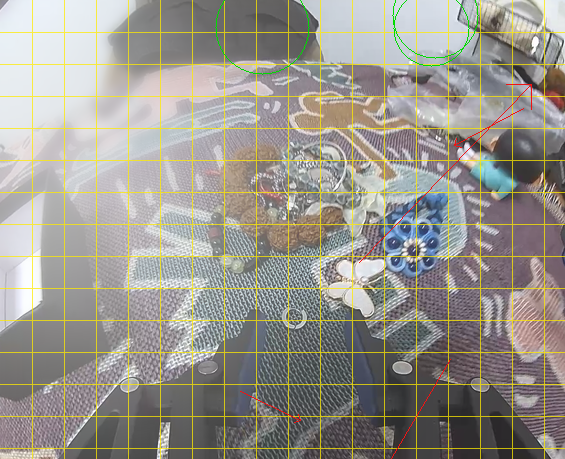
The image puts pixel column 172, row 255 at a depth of 0.16 meters.
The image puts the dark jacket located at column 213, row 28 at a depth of 0.45 meters.
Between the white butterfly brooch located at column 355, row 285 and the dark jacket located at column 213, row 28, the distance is 0.60 meters.
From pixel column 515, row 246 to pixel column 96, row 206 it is 0.37 meters.
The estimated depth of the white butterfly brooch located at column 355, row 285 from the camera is 0.15 meters.
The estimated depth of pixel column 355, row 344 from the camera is 0.09 meters.
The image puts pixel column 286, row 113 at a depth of 0.28 meters.
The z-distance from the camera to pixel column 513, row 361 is 0.11 meters.
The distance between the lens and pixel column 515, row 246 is 0.18 meters.
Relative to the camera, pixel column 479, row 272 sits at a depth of 0.16 meters.
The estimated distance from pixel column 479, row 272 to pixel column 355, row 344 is 0.14 meters.
